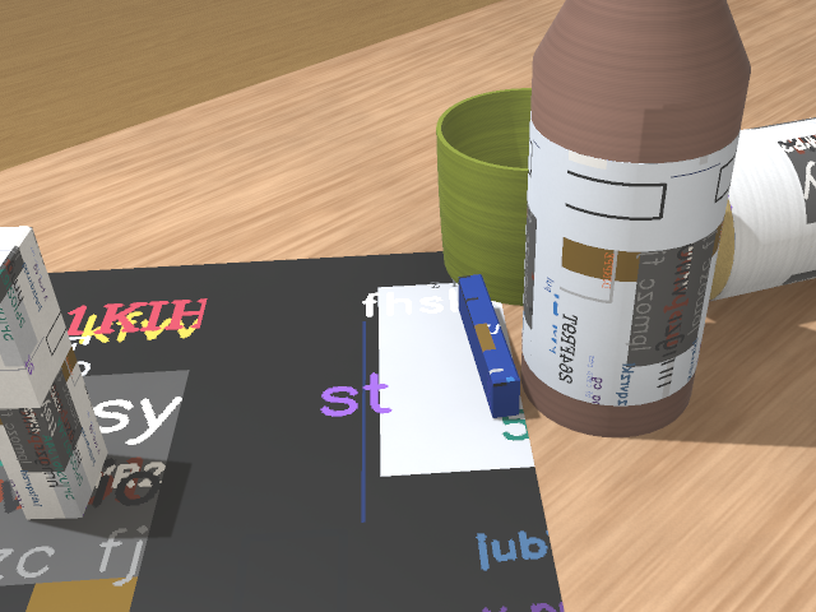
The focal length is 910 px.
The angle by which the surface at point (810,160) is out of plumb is 61°.
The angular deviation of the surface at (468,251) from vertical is 2°.
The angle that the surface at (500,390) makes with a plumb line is 0°.
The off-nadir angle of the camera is 54°.
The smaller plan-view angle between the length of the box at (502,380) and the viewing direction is 6°.
